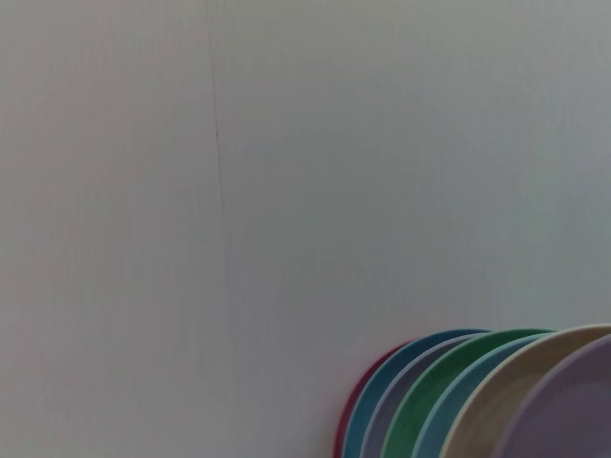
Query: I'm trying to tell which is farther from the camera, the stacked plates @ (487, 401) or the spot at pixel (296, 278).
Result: the spot at pixel (296, 278)
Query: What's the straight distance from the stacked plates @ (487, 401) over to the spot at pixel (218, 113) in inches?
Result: 9.3 inches
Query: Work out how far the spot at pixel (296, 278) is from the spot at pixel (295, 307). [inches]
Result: 0.7 inches
